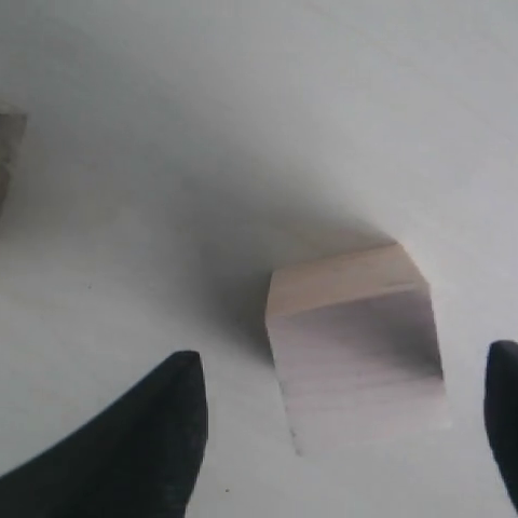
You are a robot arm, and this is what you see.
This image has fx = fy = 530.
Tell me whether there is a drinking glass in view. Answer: No, there isn't.
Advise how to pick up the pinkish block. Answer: Grip it gently by two opposite sides.
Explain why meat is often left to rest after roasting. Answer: Resting lets the juices redistribute, so the meat stays moist when it is cut.
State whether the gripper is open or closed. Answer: The gripper is open.
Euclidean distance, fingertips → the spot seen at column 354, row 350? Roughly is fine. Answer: ~1 cm
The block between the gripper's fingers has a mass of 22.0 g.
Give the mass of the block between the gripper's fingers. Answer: 22.0 g
